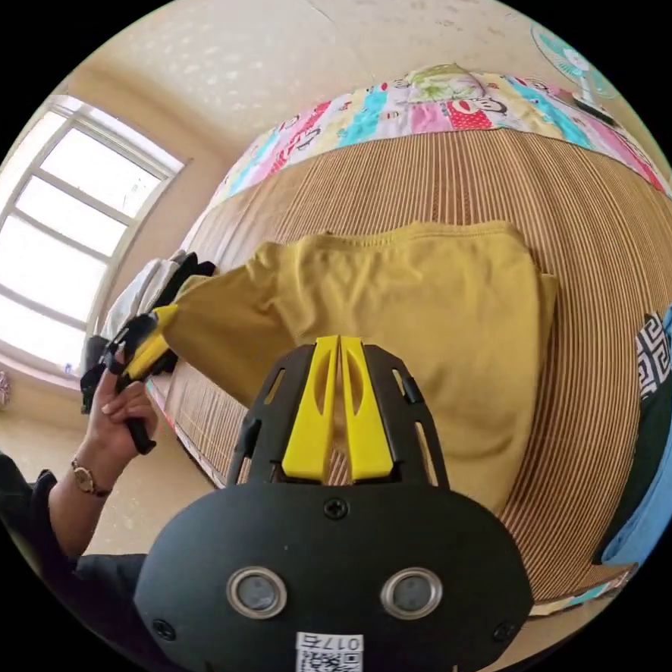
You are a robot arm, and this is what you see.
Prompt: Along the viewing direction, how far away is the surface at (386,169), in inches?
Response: 14.3

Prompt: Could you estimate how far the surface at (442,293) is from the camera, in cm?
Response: 22.0

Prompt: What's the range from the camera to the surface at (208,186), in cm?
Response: 115.6

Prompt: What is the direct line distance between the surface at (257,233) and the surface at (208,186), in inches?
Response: 49.8

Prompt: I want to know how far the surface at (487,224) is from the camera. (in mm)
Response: 219

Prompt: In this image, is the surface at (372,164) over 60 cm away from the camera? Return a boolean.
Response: False

